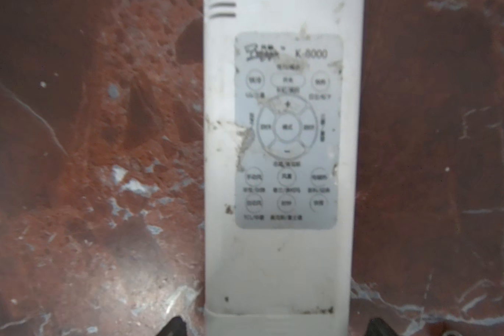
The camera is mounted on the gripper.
[request] Looking from the camera, on which side of the remote control at <281, 193> would you fail to find the marble at <43, 156>, left or right?
[reply] Right
[request] Because of the marble at <43, 156>, which side of the frame is the risky lane, left or right?
[reply] Left
